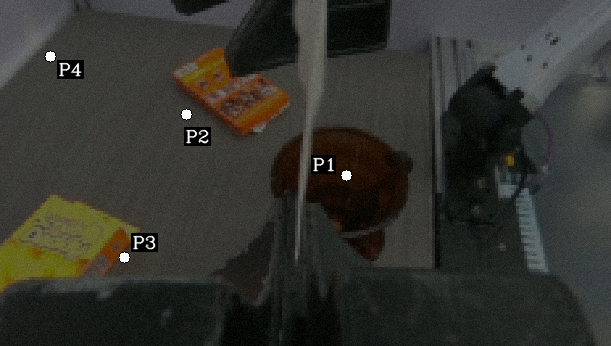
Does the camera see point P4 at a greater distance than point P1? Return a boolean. True
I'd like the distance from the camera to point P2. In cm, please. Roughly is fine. 62 centimetres.
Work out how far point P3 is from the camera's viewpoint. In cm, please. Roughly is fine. 48 centimetres.
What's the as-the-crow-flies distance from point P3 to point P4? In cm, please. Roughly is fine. 45 centimetres.
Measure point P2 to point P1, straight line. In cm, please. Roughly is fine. 36 centimetres.
